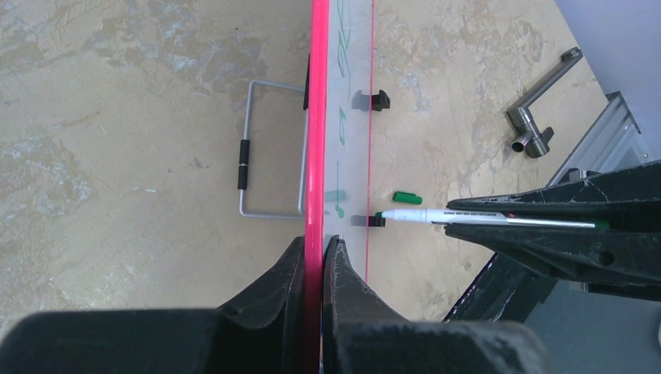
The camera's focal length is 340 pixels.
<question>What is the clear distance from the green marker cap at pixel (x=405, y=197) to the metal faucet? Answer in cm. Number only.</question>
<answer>18.2</answer>
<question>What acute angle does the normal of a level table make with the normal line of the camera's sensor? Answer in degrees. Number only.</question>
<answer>21</answer>
